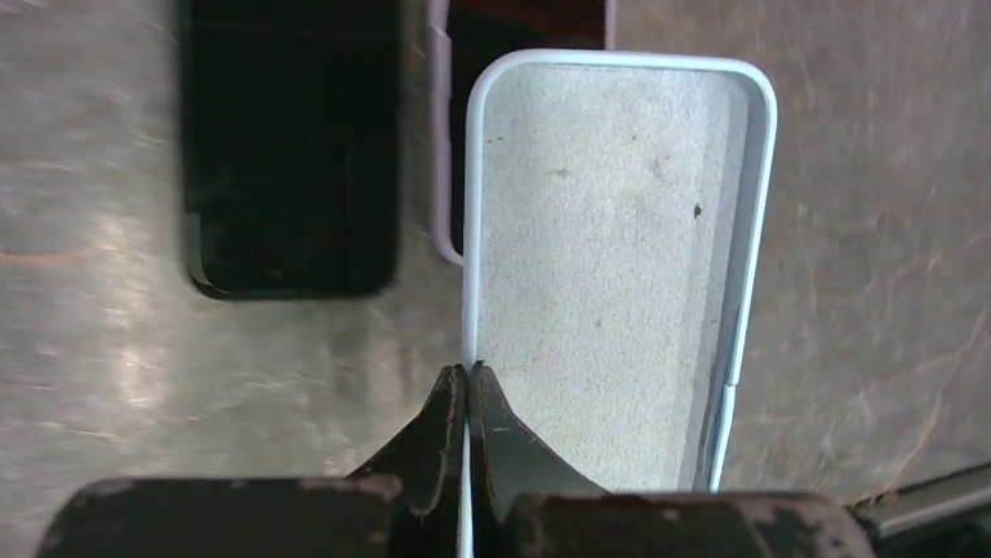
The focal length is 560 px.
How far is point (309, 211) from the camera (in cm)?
19.8
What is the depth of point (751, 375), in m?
0.307
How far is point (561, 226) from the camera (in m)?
0.144
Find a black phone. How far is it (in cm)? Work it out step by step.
Location: (290, 78)
Endpoints: (182, 149), (398, 149)
Apparent size = 398 - 182 = 216 px
True size: about 7.3 cm
Depth = focal length * true size / apparent size = 560 * 7.3 / 216 = 18.9 cm
